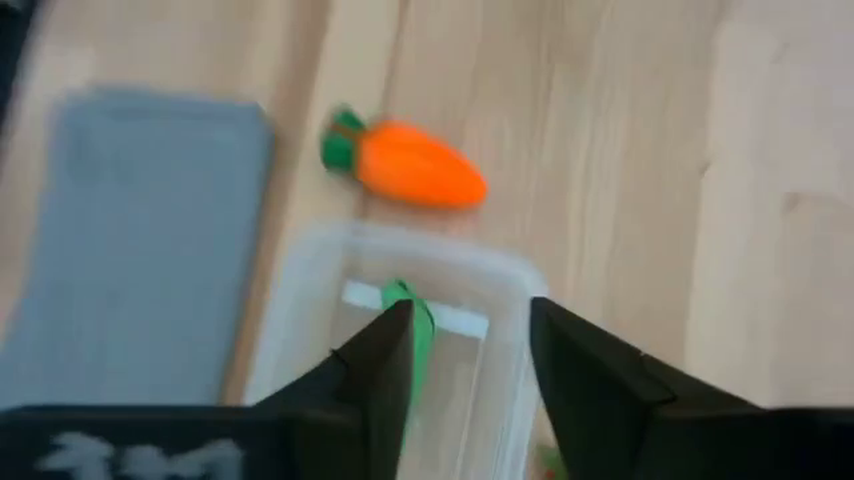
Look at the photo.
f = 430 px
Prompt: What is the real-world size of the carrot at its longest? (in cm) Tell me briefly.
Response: Tip to tip, the carrot measures about 9.0 cm.

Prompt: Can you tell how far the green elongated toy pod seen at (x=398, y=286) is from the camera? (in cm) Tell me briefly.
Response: From the lens, the green elongated toy pod seen at (x=398, y=286) is about 23.1 cm away.

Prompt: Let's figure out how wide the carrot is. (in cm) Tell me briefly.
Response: The estimated width of the carrot is 3.7 cm.

